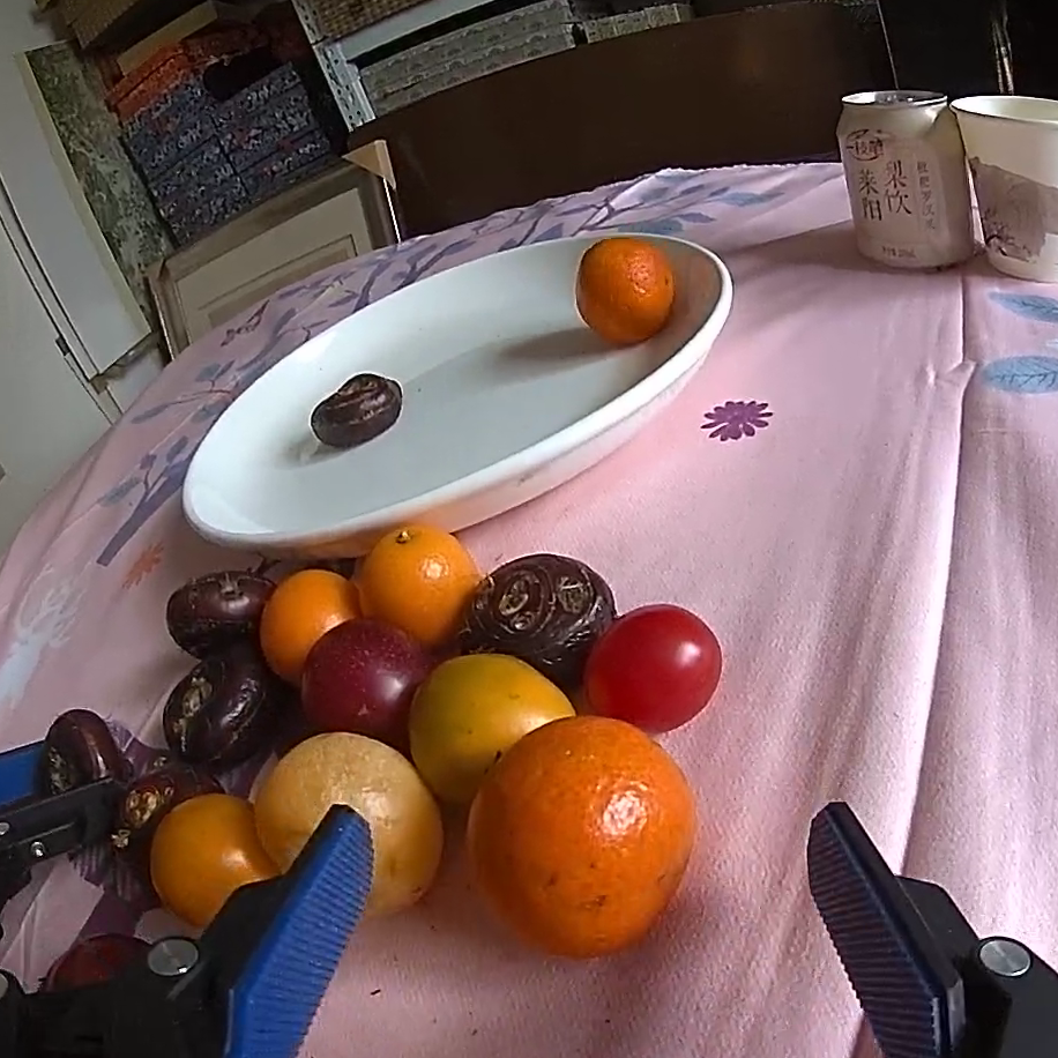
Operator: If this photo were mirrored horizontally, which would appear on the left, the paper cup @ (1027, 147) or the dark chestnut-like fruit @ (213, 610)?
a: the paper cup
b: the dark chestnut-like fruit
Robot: a
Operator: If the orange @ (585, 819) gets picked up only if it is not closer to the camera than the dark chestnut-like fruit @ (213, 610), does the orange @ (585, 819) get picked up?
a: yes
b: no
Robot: b
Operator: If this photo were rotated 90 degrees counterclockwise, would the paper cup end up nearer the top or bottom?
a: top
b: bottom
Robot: a
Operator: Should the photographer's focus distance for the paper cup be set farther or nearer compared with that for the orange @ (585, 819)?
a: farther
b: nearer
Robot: a
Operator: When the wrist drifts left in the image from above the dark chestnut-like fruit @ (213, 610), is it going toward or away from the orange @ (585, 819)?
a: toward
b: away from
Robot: b
